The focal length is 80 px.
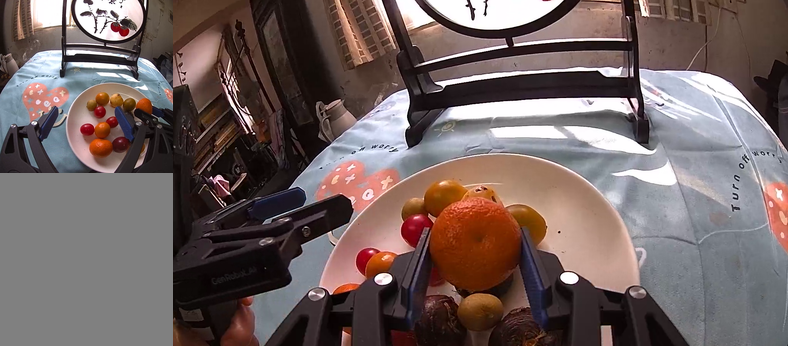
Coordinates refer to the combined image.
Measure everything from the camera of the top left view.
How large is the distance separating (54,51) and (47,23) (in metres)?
0.560

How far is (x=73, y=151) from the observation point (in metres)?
0.116

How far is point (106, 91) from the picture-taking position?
251 mm

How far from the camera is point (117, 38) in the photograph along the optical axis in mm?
277

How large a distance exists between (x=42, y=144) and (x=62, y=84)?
19.9 cm

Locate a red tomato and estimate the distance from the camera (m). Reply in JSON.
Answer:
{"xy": [100, 111], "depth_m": 0.187}

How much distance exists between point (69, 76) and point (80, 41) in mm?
720

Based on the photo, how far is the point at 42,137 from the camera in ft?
0.199

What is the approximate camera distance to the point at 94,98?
0.234 metres

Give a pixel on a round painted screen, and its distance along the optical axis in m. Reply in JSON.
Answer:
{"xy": [99, 58], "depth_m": 0.350}

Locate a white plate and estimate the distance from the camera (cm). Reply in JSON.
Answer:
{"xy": [80, 117], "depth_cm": 19.4}

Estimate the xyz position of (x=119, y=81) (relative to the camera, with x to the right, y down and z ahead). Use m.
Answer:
(0.132, -0.022, 0.310)

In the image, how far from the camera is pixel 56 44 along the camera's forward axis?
84.4 cm

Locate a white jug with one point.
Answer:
[10,64]

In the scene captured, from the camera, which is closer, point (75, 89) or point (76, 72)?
point (75, 89)

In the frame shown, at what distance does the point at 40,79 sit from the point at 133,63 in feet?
1.416

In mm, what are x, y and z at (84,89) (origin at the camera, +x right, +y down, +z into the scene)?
(-6, 8, 265)

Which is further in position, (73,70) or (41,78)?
(73,70)

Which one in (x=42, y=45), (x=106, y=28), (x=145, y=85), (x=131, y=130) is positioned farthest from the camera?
(x=42, y=45)

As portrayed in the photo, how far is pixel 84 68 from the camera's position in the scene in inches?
13.74

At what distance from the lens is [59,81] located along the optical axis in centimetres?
28.4
